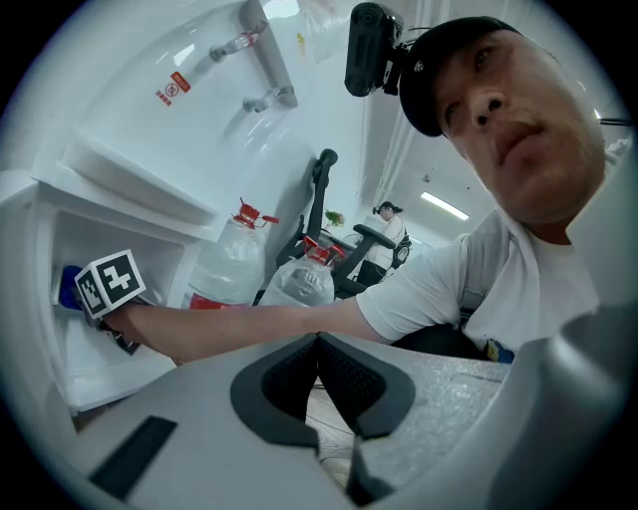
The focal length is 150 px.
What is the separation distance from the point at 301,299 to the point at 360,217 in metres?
4.309

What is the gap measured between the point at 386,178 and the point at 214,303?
375.7 centimetres

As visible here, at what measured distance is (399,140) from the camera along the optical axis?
2.030 meters

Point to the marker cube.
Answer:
(111,281)

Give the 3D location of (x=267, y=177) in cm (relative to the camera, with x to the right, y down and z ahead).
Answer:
(-24.5, -37.0, 64.8)

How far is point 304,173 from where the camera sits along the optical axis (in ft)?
3.038

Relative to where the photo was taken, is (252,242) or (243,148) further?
(252,242)

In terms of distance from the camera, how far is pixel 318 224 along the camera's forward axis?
81.9 centimetres

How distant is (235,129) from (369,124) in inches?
95.41

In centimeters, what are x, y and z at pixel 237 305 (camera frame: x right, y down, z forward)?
(-23.4, 14.4, 39.1)

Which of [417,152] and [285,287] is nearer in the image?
[285,287]

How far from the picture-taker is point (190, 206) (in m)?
0.164

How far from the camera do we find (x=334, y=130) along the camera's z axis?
3.316 feet

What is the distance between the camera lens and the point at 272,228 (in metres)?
0.860

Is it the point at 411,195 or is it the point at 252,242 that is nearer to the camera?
the point at 252,242

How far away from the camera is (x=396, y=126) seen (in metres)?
1.816

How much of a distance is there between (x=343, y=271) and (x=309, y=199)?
0.681 m

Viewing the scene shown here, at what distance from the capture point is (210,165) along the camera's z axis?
0.653ft
